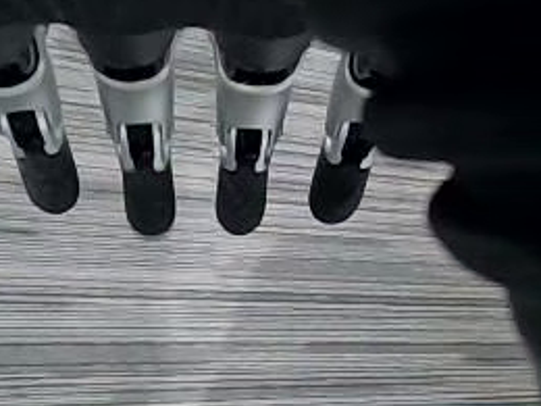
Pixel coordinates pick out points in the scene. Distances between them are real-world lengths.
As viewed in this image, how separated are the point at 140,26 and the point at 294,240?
0.610 m

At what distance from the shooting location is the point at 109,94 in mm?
145

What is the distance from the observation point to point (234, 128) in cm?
15.9

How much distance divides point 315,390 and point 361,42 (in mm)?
637

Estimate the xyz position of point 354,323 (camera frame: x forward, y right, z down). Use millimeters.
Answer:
(700, 90, 130)

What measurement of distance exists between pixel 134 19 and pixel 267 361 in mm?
596

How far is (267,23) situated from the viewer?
8.9 centimetres

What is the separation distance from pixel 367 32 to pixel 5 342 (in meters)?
0.557

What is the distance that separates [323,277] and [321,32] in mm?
638

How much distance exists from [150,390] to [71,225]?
17.2cm

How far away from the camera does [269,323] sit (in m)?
0.658

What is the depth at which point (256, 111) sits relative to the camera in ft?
0.493

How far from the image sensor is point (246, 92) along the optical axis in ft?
0.465

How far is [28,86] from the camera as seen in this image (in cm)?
12.4

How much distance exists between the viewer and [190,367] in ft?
2.007

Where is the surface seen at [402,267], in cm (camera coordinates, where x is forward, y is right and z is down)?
(74.0, 14.4, 7.3)

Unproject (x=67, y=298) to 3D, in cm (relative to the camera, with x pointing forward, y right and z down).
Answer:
(57.6, -18.6, 8.7)

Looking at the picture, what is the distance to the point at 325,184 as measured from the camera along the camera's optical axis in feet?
0.642
